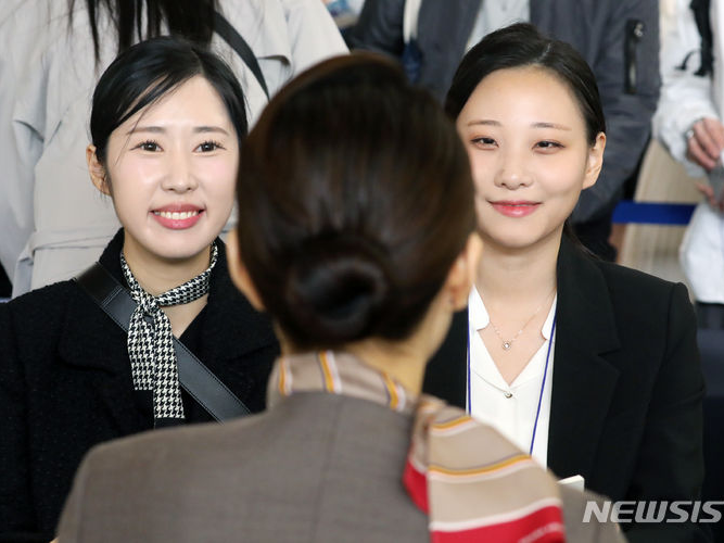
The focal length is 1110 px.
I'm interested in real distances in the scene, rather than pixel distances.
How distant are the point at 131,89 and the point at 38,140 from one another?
56 cm

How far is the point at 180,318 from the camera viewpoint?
1925 mm

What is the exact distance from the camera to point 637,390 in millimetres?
1832

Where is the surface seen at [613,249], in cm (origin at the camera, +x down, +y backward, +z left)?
(-7, -339, -77)

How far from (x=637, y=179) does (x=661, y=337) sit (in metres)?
3.28

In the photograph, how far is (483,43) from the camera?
200 cm

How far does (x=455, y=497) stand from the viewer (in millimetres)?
935

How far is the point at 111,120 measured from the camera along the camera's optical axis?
1.89 m

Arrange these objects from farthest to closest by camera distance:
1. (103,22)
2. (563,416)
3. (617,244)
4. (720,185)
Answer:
(617,244) → (720,185) → (103,22) → (563,416)

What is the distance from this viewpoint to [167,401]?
1.80 m

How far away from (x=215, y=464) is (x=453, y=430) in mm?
210

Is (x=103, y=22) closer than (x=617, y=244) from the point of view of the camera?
Yes

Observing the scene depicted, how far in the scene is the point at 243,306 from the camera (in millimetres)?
1913

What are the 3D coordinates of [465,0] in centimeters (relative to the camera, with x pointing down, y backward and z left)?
(-76, -314, -29)

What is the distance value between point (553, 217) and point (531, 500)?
3.28 ft

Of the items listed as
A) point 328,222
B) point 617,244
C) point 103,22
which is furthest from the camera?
point 617,244

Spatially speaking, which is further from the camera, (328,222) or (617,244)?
(617,244)

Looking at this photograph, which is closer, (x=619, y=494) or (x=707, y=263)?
(x=619, y=494)

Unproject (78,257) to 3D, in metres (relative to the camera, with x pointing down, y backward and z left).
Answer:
(-0.03, -2.24, 0.57)

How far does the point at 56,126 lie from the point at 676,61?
198cm

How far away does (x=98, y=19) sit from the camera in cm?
221

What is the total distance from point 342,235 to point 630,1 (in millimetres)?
2536

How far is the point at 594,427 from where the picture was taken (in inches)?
70.9
